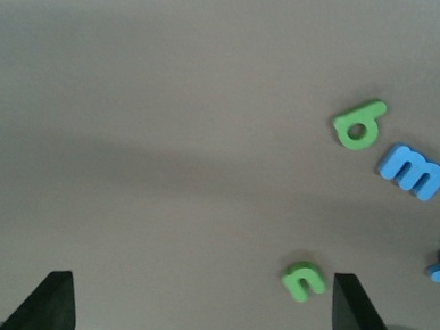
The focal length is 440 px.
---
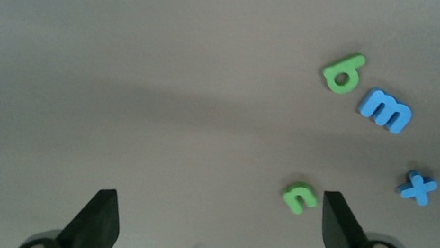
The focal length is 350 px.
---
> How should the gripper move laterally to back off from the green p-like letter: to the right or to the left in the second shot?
left
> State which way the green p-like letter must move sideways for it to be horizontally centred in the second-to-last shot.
left
